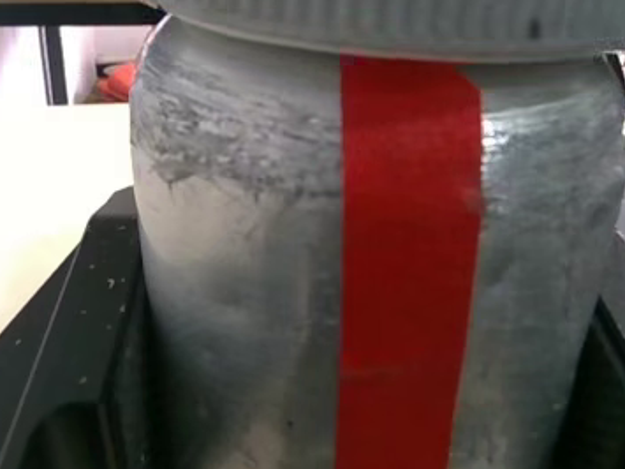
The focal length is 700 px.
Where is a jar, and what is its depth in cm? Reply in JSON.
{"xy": [370, 311], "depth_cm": 5.7}
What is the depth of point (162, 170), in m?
0.061
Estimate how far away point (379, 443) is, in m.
0.060
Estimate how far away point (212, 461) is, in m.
0.067
